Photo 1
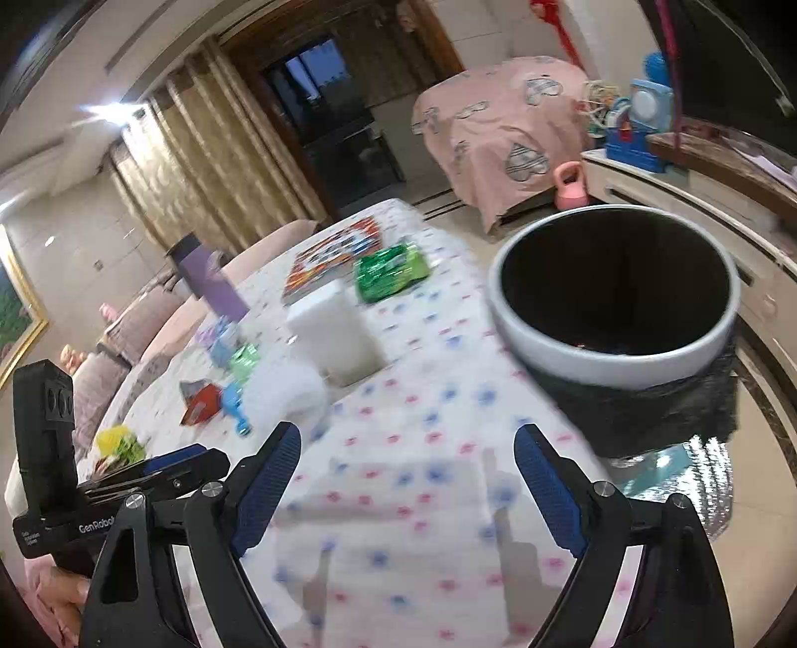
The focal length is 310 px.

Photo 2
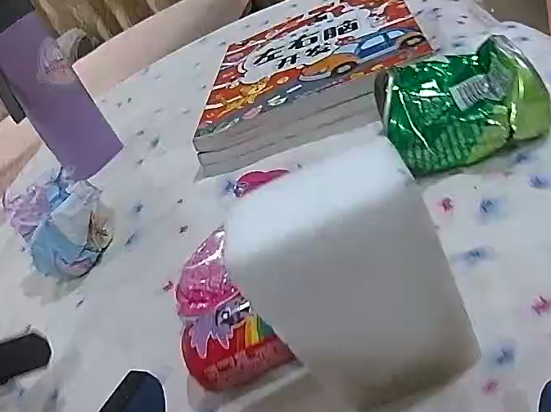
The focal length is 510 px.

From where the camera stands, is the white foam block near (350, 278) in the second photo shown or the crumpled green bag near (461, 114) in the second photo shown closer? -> the white foam block
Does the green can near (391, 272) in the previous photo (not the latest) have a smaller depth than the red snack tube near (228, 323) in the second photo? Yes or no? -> no
